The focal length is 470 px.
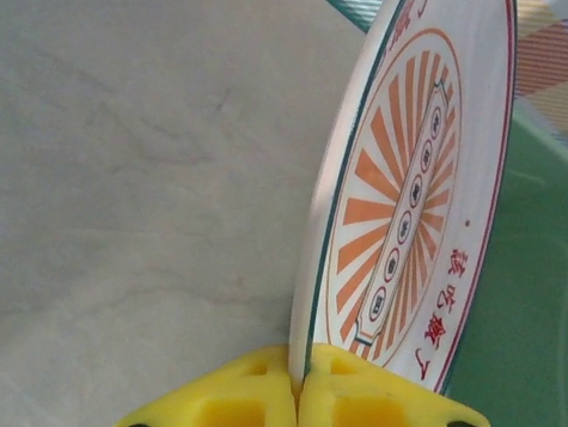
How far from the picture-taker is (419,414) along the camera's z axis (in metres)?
0.066

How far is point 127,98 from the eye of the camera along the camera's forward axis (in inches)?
14.81

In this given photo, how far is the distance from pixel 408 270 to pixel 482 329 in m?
0.370

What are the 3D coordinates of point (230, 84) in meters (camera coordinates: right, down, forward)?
(-0.050, -0.120, 0.432)

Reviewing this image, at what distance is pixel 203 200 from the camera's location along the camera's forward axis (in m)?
0.403

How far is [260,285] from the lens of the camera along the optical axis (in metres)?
0.425

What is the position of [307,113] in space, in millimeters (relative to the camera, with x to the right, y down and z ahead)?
(25, -104, 480)

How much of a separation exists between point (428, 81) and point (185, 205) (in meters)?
0.286

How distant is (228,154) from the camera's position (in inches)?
16.63

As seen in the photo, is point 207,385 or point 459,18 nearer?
point 207,385

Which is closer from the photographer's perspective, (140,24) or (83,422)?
(83,422)

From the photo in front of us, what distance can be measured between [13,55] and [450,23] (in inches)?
12.56

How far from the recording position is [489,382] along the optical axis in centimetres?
46.5

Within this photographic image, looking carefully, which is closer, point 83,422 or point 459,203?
point 459,203

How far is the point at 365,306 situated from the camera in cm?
14.0

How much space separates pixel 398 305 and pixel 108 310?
253mm

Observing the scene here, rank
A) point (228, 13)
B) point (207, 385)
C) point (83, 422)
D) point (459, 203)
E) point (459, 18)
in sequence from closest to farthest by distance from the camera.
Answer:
point (207, 385) → point (459, 18) → point (459, 203) → point (83, 422) → point (228, 13)

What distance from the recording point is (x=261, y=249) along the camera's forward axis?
1.410 feet

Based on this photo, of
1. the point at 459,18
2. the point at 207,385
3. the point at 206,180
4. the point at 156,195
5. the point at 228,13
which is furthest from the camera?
the point at 228,13

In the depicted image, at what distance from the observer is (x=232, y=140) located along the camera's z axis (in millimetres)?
426

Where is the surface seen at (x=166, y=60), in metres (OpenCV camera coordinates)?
(-0.100, -0.132, 0.399)

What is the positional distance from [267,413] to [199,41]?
403 mm

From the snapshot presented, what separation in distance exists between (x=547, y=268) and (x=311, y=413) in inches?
18.10
